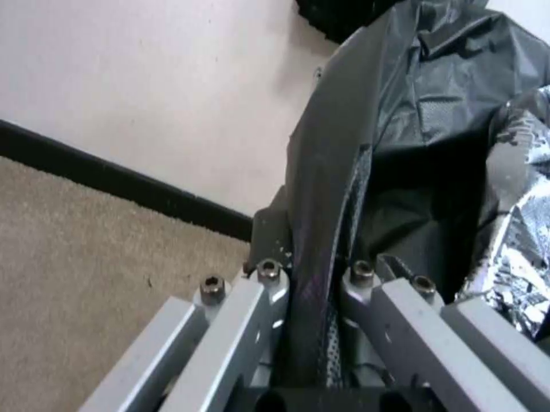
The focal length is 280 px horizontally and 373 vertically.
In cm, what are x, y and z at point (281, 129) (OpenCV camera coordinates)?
(1.5, -11.4, 54.2)

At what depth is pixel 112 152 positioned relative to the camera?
1.679ft

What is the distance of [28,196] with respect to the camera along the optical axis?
18.07 inches

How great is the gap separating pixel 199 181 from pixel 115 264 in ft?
0.63

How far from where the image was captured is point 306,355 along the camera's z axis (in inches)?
3.69

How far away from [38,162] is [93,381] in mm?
319

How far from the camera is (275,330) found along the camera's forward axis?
0.10 metres

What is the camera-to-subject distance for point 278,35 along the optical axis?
1.495ft

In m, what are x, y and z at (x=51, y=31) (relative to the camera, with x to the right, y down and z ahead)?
(-0.323, -0.194, 0.403)

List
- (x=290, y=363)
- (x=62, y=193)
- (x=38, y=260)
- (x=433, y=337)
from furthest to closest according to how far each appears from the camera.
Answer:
(x=62, y=193) > (x=38, y=260) > (x=290, y=363) > (x=433, y=337)

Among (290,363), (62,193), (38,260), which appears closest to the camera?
(290,363)

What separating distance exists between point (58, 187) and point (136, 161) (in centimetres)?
13.3

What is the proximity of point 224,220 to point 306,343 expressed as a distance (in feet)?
1.79

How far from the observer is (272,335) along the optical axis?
0.10 m

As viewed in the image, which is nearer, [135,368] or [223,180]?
[135,368]

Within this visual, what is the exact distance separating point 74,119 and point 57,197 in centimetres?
10.7

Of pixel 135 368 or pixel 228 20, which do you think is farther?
pixel 228 20

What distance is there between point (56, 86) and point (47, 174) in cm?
13.0

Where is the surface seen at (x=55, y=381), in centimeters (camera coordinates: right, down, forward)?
(-26.9, 16.1, 34.3)

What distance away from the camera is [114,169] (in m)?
0.52

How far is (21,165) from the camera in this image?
0.48 meters

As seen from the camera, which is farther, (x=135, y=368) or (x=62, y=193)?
(x=62, y=193)

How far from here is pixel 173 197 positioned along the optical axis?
1.882ft
